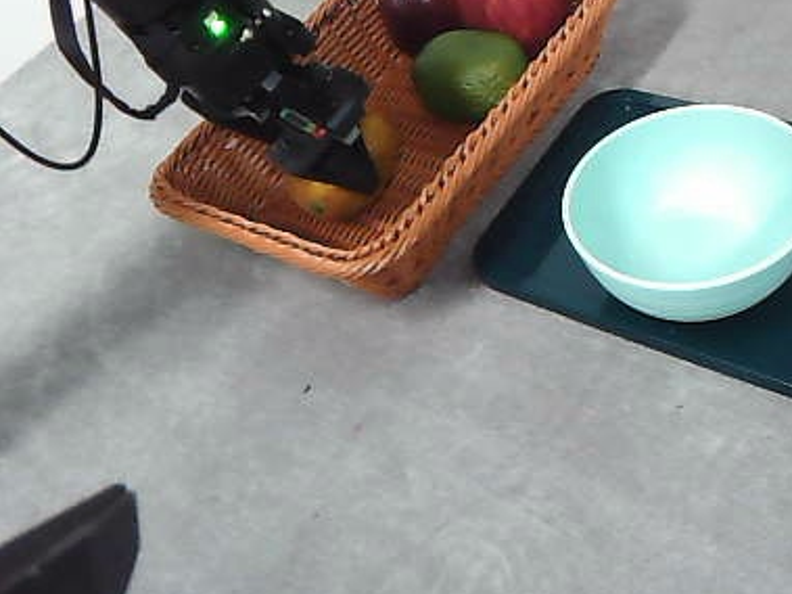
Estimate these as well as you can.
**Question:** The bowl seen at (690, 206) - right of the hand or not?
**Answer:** yes

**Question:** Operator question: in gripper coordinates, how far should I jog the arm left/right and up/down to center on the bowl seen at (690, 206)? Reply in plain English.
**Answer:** In the gripper's frame, pointing the fingers straight at the bowl seen at (690, 206) calls for a shift of 0.11 meters right and 0.07 meters down.

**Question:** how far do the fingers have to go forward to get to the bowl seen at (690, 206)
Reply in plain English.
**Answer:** The approach-axis offset between the TCP and the bowl seen at (690, 206) is 0.37 meters.

